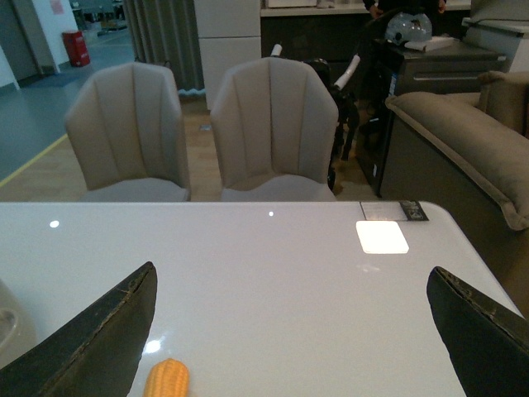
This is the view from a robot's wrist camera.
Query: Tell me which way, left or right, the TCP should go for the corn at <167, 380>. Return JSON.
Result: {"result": "left"}
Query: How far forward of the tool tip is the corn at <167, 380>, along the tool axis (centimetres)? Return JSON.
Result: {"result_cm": 13.8}
